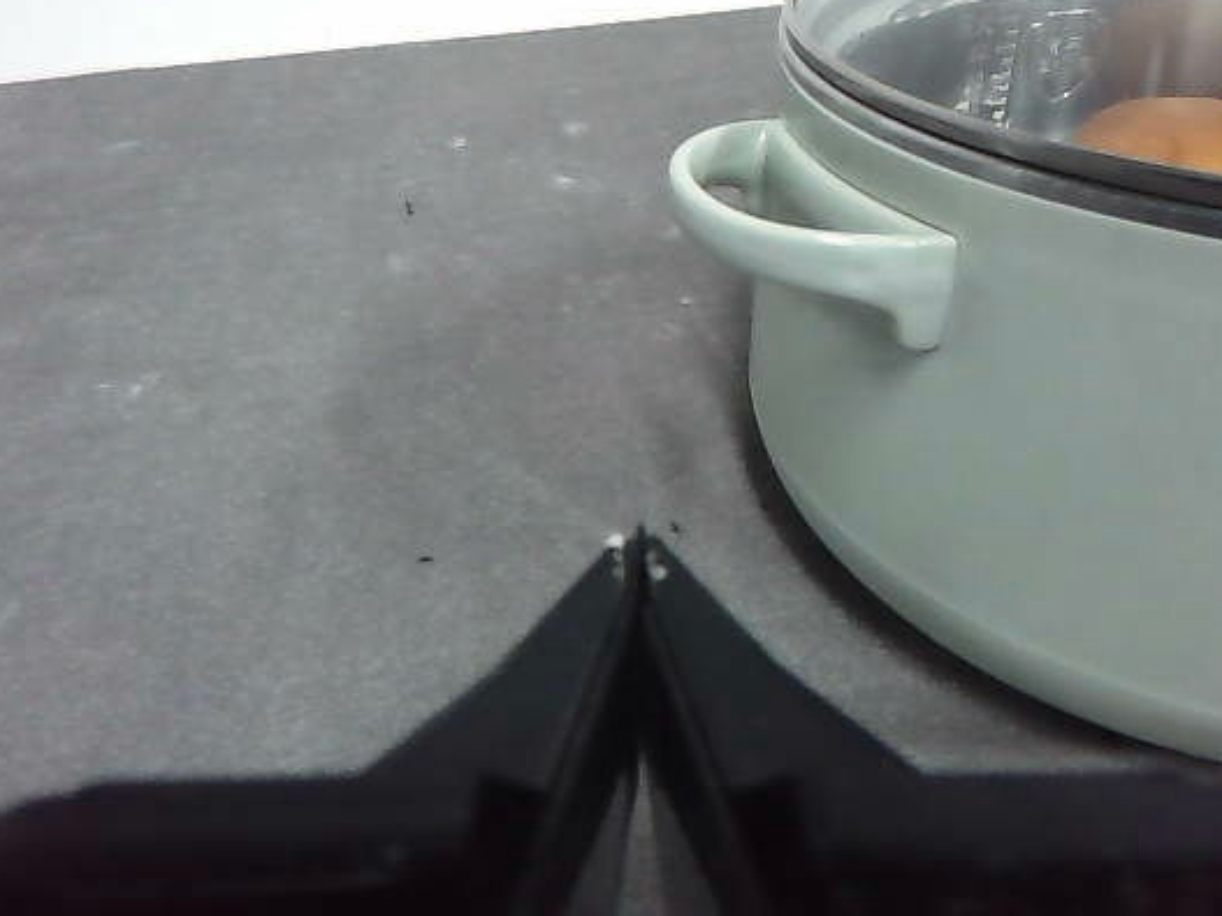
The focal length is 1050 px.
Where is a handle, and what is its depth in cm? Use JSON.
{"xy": [893, 267], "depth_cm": 20.8}
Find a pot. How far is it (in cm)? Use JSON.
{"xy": [1053, 360], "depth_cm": 20.0}
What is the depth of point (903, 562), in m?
0.251
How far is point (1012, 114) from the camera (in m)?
0.329
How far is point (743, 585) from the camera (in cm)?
29.4
